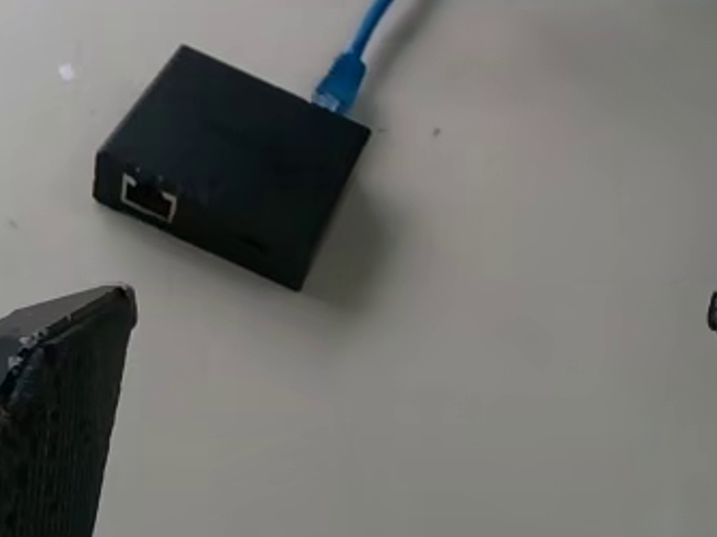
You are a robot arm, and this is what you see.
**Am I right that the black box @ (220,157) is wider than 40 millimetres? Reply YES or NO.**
YES.

